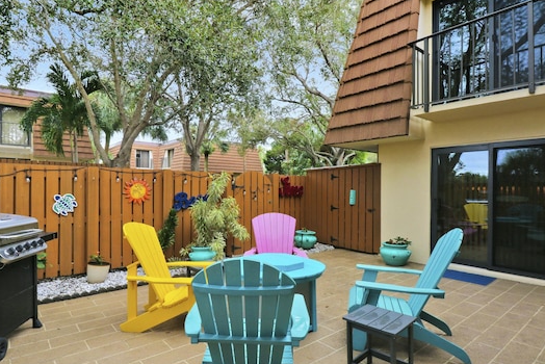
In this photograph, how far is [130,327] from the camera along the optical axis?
115 inches

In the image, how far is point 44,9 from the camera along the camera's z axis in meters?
5.46

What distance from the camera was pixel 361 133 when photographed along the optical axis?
6128 millimetres

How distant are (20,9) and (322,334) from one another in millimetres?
6670

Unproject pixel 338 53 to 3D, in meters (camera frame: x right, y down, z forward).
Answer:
(2.22, -4.38, 11.54)

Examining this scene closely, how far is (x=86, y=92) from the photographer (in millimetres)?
6819

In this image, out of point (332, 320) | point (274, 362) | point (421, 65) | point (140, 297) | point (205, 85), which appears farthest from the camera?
point (205, 85)

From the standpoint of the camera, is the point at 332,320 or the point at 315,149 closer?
the point at 332,320

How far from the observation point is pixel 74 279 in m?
4.53

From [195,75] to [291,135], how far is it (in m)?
9.26

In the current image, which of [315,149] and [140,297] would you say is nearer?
[140,297]

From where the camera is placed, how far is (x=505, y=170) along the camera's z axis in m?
5.12

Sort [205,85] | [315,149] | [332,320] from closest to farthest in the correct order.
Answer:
[332,320]
[205,85]
[315,149]

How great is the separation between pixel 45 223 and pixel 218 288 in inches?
159

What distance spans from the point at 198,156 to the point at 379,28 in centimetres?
664

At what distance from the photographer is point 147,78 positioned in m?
6.57

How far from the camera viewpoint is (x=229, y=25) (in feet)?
21.5

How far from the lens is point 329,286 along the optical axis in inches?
179

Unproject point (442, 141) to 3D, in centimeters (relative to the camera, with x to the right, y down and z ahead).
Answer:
(289, -67, 580)

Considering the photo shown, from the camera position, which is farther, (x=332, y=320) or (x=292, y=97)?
(x=292, y=97)

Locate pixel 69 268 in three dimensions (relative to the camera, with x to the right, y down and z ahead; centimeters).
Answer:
(-300, 128, 458)

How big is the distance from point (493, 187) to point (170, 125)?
8.37 meters

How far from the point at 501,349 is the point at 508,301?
157 centimetres
